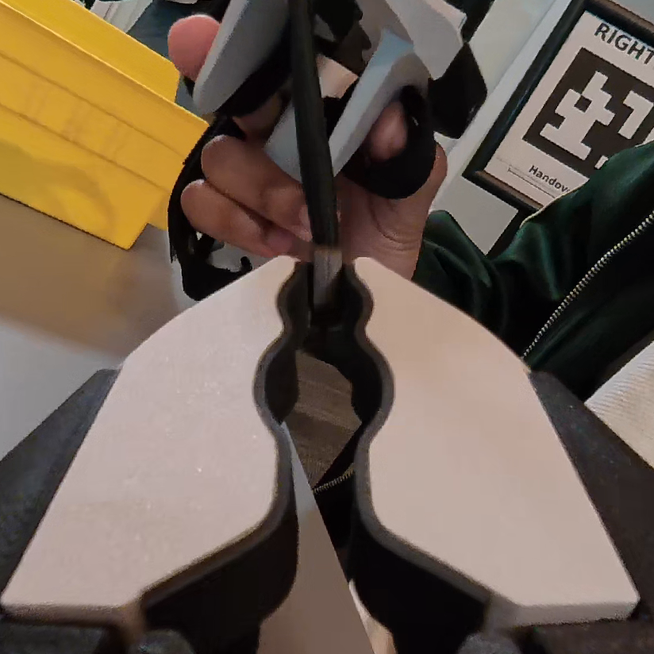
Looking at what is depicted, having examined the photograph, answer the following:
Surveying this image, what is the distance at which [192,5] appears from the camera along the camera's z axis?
73.37 inches

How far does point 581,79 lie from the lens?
0.92m

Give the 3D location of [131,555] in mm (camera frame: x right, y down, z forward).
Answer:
(-21, 24, 70)

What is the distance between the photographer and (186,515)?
0.07 m

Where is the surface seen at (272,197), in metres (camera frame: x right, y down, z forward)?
(-0.019, -0.045, 0.220)

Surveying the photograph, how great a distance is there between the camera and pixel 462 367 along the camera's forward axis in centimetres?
9.5

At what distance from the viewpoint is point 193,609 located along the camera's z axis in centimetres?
6.7

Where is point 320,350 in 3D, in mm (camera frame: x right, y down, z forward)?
(-3, 11, 323)

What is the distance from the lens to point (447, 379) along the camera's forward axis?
0.09 metres

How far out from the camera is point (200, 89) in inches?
6.92

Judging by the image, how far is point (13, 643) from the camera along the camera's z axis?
0.06 metres

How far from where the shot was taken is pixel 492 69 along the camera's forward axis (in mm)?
3365
